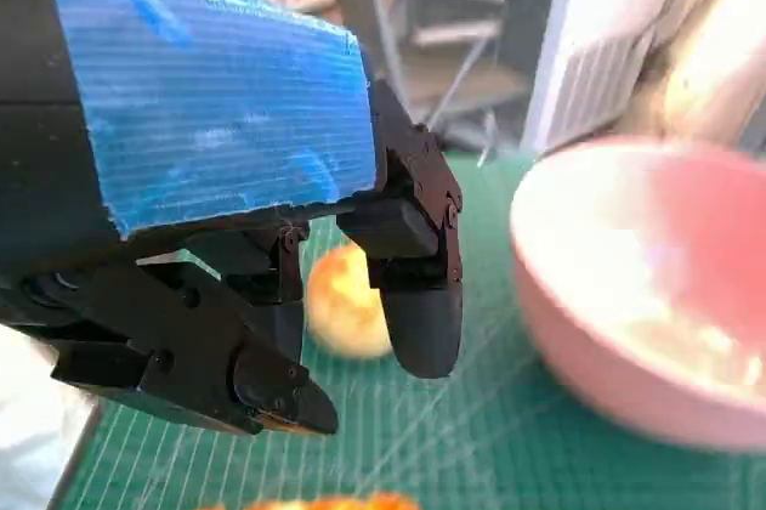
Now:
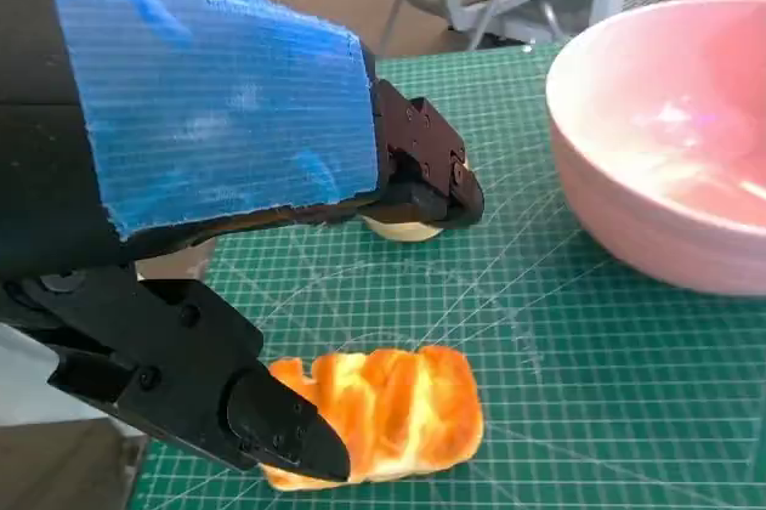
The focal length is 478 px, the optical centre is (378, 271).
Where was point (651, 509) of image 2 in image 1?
out of view
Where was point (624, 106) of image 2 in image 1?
[576, 234]
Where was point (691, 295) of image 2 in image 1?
[647, 434]
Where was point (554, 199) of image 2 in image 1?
[507, 321]
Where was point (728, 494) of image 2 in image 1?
out of view
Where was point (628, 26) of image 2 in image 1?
[581, 162]
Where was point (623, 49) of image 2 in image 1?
[577, 182]
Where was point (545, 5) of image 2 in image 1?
[488, 113]
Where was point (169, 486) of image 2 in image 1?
out of view
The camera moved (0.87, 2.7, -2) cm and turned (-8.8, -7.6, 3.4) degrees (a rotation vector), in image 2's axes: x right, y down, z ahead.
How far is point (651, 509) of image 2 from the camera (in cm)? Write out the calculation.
In image 1: out of view, so can't triangulate
Estimated depth: about 20.9 cm
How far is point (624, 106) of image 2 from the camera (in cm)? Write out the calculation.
In image 1: (576, 234)
Lens distortion: small
With the camera's turn undone = (576, 234) rotated by (8.8, 7.6, -3.4) degrees = (657, 138)
Disparity in x = 657 - 624 = 33 px
Pixels from centre = 657 - 378 = 279 px
Depth = (focal length * move right - pixels from centre * move ahead) / disparity = (478 * 0.87 - 279 * (-2)) / 33 = (415.86 - (-558)) / 33 = 973.86 / 33 = 29.5 cm
